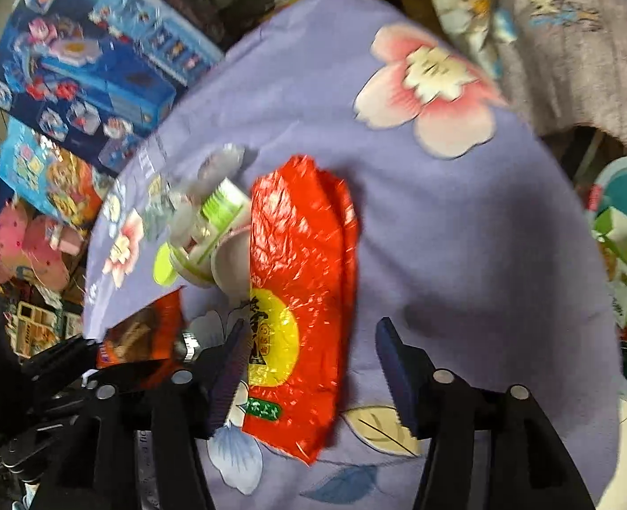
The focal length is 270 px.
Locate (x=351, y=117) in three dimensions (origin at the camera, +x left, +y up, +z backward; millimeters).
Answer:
(-33, 120, -216)

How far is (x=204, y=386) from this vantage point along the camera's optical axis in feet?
0.237

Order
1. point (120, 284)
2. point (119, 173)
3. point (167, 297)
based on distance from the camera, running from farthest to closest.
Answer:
point (119, 173), point (120, 284), point (167, 297)

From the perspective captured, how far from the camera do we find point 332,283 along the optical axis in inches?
6.45

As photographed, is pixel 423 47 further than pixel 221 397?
Yes

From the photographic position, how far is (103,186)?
61.2 centimetres

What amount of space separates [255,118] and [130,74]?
0.304 meters

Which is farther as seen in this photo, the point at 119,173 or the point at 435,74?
the point at 119,173

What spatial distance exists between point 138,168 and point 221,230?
1.326 ft

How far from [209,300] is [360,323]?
153 mm

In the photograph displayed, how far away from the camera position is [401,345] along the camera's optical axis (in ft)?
0.312

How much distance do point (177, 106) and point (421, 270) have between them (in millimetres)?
490

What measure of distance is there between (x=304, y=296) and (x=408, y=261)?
0.220ft

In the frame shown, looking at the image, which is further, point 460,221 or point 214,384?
point 460,221

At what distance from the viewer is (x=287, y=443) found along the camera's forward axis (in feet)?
0.482

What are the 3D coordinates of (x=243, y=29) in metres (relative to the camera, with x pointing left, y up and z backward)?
(0.193, 0.619, -0.540)

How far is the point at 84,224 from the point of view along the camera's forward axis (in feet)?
2.251

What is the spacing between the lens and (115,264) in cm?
41.5

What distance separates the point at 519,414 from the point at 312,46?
1.264 feet

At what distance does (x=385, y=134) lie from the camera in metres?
0.191

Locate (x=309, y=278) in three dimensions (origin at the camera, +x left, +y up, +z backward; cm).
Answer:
(0.3, -1.5, -16.9)

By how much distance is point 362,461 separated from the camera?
128 millimetres

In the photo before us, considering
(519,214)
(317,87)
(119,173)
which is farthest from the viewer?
(119,173)
